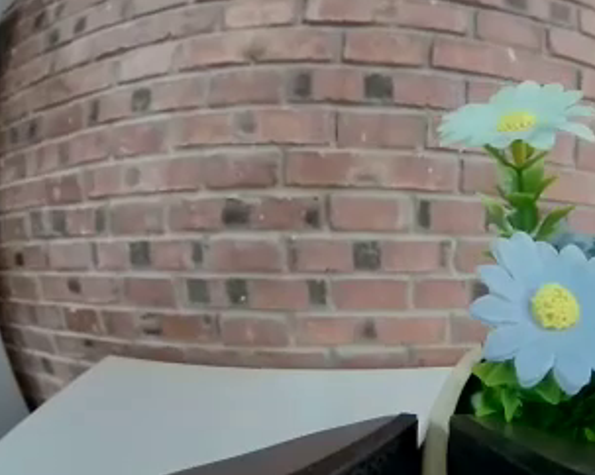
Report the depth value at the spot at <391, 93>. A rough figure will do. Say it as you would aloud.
fifteen inches
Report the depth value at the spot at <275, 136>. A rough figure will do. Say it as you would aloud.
seventeen inches
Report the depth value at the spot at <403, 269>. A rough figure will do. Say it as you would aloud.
sixteen inches
